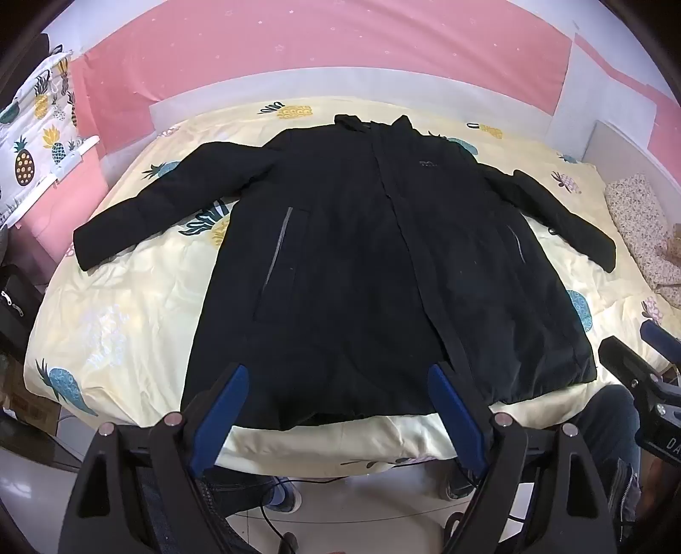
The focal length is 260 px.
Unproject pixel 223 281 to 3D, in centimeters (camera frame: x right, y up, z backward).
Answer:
(-12.5, 1.3, -27.1)

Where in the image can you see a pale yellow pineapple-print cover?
[105,324]

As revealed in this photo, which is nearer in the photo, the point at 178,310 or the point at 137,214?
the point at 178,310

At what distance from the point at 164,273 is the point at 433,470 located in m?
0.70

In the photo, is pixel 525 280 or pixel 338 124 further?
pixel 338 124

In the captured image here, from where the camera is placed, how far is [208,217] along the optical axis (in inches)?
15.05

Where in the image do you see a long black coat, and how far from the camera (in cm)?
(348, 255), 29.9 cm

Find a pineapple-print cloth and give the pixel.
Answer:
(38, 139)

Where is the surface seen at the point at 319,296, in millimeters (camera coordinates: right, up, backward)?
(-17, -4, -265)

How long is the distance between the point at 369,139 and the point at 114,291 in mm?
564

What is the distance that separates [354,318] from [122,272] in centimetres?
35.7

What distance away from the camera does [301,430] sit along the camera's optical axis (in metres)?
0.20

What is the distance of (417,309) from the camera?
0.24m

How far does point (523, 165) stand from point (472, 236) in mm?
614

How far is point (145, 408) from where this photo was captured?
19.9 cm

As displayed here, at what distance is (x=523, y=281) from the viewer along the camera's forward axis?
0.29 meters

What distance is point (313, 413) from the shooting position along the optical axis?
0.19 meters

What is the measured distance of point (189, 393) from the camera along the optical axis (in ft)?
0.62

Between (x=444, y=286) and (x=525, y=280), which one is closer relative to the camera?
(x=444, y=286)

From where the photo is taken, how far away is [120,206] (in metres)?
0.34
